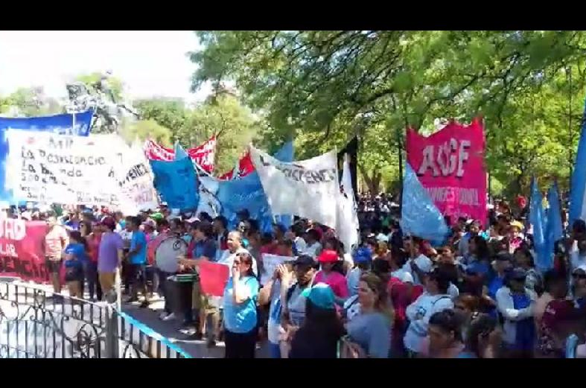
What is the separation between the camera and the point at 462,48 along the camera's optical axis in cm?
850

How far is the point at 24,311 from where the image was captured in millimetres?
7263

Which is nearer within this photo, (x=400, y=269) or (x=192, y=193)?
(x=400, y=269)

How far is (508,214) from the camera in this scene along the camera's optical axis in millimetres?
14076

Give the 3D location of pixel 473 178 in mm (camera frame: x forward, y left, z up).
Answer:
(8746, -2212, 191)

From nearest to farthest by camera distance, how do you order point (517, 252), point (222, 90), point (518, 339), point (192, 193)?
1. point (518, 339)
2. point (517, 252)
3. point (192, 193)
4. point (222, 90)

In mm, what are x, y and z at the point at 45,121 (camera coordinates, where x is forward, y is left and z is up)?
(8169, 2825, 825)

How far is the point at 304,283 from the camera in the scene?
5.88 m

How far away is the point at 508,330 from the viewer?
595 cm

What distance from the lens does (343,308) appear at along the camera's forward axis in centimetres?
587

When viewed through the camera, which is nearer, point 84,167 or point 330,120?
point 84,167

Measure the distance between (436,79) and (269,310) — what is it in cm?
618

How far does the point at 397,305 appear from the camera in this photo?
245 inches

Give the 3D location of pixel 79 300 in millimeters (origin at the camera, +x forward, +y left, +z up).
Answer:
(5894, 1763, -878)

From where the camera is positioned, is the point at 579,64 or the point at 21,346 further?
the point at 579,64

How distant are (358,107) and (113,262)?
757 centimetres

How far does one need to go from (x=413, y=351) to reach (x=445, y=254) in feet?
5.17

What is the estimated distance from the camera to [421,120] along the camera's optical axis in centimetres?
1221

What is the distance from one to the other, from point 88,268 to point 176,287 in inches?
78.0

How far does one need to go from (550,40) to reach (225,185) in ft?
18.8

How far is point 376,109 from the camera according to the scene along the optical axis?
18.6 metres

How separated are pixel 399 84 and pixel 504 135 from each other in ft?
15.4

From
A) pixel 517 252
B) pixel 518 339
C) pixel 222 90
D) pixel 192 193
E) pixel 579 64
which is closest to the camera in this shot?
pixel 518 339
